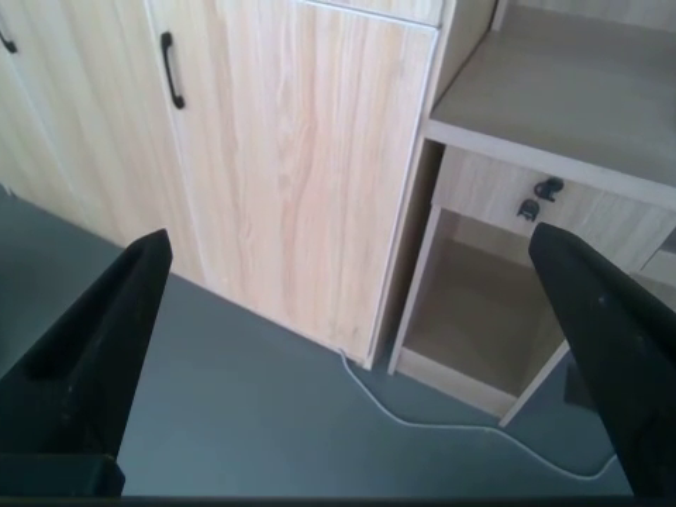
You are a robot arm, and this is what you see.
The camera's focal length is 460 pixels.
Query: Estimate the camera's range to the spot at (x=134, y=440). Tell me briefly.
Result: Along the camera's viewing axis, the spot at (x=134, y=440) is 911 millimetres out.
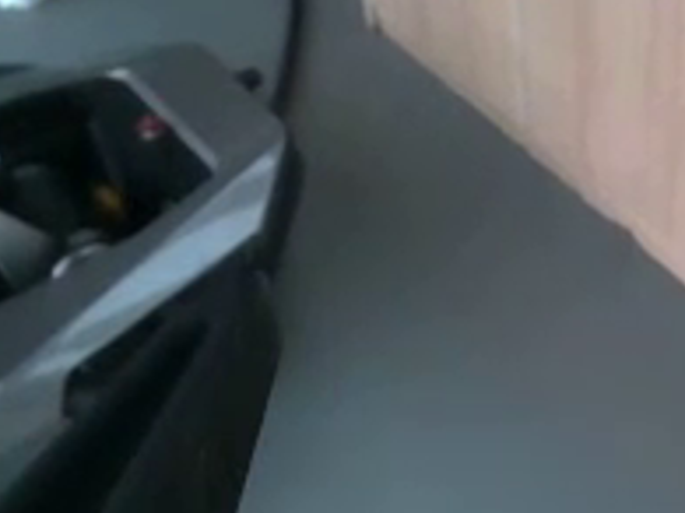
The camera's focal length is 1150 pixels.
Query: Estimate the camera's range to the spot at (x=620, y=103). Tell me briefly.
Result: Along the camera's viewing axis, the spot at (x=620, y=103) is 1152 millimetres out.
